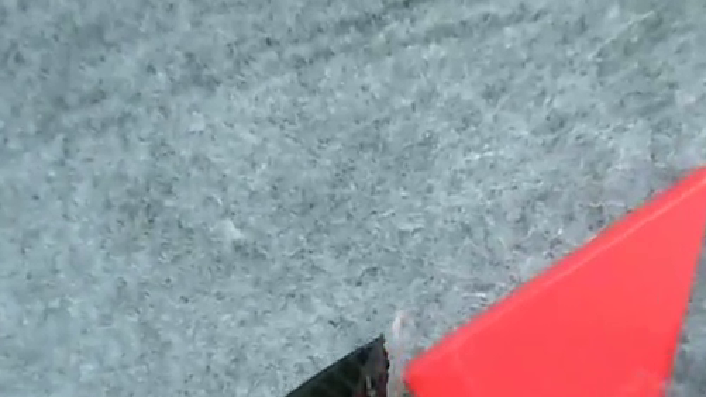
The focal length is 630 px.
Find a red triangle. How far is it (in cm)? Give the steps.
Location: (543, 390)
Edges: (446, 337), (663, 389)
Apparent size = sqrt((663 - 446)**2 + (389 - 337)**2) = 223 px
True size ~ 4.1 cm
Distance from the camera = focal length * true size / apparent size = 630 * 4.1 / 223 = 11.6 cm
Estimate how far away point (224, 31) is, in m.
0.124
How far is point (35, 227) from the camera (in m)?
0.146
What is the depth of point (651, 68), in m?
0.109
